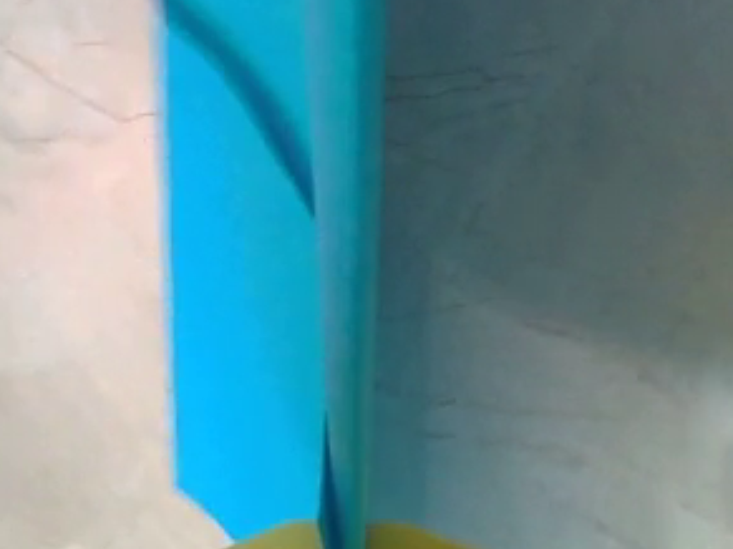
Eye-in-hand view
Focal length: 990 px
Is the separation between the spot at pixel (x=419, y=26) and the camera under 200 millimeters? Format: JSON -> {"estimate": true}
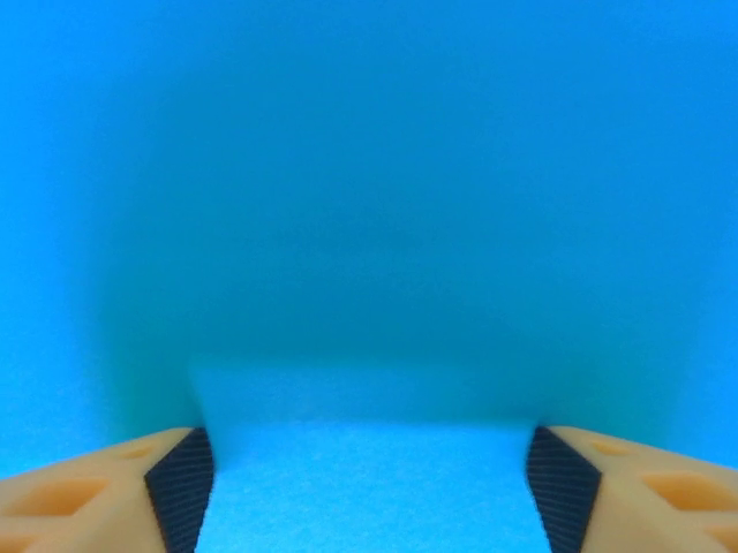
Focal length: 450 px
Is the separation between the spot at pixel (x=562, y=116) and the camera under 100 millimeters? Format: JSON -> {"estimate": true}
